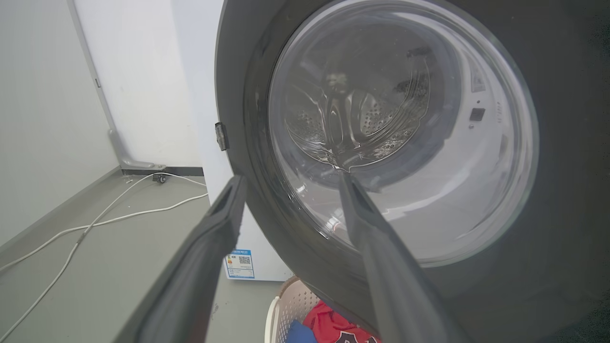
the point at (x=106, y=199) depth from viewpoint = 100.9 centimetres
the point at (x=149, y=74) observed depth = 95.4 centimetres
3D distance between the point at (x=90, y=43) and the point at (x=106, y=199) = 65.5 centimetres
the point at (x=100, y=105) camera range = 99.8 centimetres
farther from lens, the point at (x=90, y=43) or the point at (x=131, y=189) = the point at (x=131, y=189)
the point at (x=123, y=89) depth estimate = 98.6 centimetres
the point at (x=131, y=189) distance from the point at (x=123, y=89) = 45.2 centimetres
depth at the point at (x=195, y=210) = 94.5 centimetres
